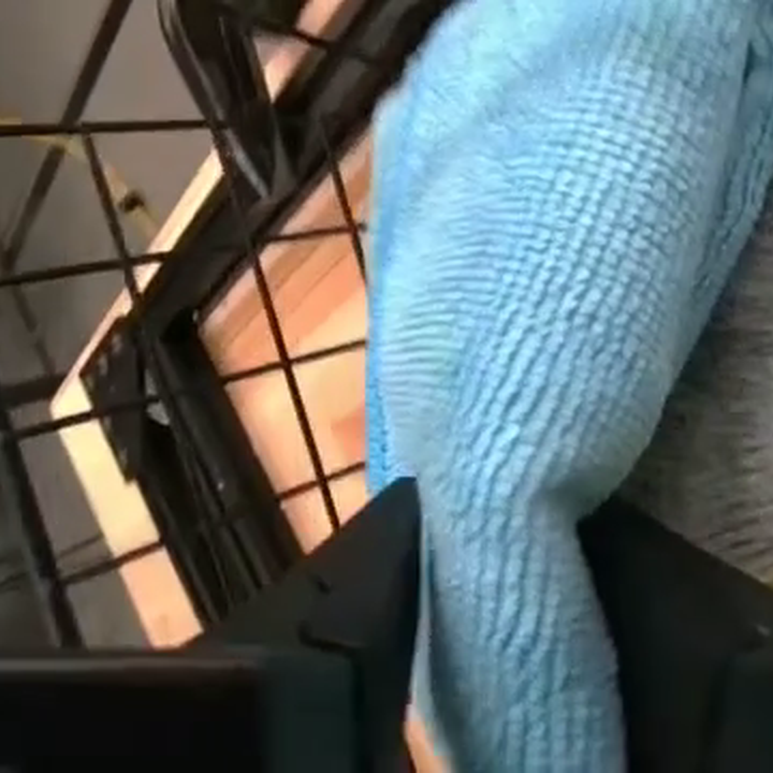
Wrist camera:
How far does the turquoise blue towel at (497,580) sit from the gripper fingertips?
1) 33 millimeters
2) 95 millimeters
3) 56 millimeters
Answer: 1)
